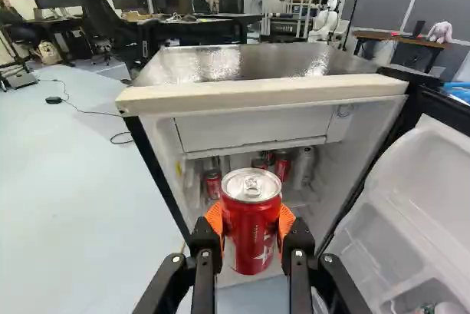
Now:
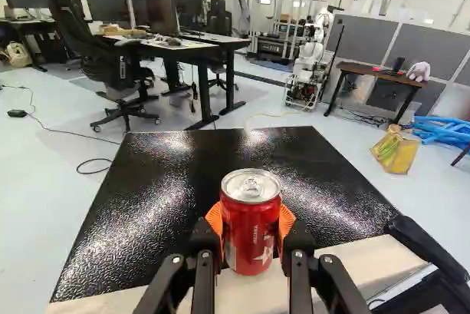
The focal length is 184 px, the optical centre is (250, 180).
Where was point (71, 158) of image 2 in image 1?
[104, 132]
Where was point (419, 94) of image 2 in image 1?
[442, 57]
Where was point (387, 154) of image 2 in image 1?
hidden
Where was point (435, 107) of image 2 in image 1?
[461, 71]
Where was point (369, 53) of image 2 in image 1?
[387, 19]
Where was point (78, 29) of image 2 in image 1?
[104, 12]
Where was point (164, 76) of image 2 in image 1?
hidden
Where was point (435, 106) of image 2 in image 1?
[461, 70]
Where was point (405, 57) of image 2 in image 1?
[426, 20]
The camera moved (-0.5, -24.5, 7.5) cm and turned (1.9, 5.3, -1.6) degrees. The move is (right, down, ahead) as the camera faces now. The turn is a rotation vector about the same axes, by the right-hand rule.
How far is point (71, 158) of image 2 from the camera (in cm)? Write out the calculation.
Match in image 1: (104, 132)
Lens distortion: small
Without the rotation = (104, 132) rotated by (-1.9, -5.3, 1.6) degrees = (77, 130)
Parallax in y = 130 − 158 = -28 px
Pixels from centre = 130 − 180 = -50 px
Depth = (focal length × move down − pixels from centre × move ahead) ÷ parallax = (184 × (-24.5) − (-50) × 7.5) ÷ (-28) = (-4508 − (-375)) ÷ (-28) = -4133 ÷ (-28) = 147.6 cm
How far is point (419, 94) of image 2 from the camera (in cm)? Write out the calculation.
Match in image 1: (442, 57)
Lens distortion: too large to triangulate
Depth ≈ 247.4 cm
